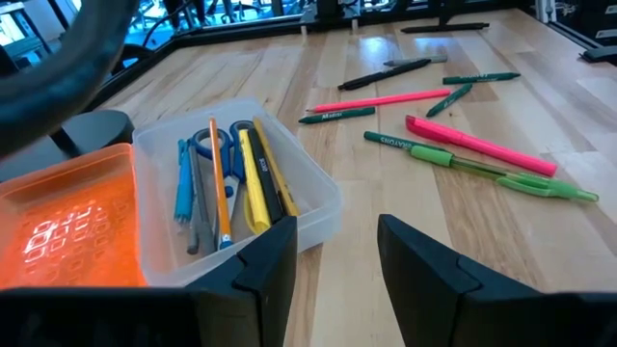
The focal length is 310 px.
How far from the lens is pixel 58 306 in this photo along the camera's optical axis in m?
0.034

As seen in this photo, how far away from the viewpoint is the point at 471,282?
6.1 centimetres

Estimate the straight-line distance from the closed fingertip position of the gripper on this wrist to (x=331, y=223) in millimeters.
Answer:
100

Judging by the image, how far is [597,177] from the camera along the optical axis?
0.776 feet

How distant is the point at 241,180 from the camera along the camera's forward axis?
0.277 m

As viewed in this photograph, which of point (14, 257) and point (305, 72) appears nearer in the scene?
point (14, 257)

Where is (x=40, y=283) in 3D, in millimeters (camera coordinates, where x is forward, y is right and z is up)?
(224, -196, -78)

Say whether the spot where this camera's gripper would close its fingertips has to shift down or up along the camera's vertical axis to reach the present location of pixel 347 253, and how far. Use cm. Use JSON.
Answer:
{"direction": "down", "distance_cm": 3.4}

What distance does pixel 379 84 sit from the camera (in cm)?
41.8

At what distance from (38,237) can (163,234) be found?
12.7cm

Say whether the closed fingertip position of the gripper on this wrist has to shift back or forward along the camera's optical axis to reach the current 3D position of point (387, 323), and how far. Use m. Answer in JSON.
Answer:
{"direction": "forward", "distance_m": 0.064}

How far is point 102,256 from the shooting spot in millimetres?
239

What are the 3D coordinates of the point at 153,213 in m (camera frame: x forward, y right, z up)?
(0.243, -0.123, -0.029)

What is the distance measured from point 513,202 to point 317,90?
28.4 cm

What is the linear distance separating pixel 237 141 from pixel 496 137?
0.251 meters

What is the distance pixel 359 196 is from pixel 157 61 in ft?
1.960

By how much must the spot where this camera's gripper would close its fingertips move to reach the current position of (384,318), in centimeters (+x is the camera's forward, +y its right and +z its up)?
(6.6, 3.2, -6.1)

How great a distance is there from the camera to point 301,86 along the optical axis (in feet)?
1.475

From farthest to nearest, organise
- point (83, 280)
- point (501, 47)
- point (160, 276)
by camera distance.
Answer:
point (501, 47)
point (83, 280)
point (160, 276)

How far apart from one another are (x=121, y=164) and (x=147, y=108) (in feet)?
0.576

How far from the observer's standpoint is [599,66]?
369mm

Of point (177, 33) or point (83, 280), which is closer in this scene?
point (83, 280)

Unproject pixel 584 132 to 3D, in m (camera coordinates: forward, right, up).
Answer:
(0.280, 0.249, 0.040)

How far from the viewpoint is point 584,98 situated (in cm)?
32.2

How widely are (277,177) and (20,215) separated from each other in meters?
0.245

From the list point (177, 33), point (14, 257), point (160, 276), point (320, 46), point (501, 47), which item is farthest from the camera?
point (177, 33)
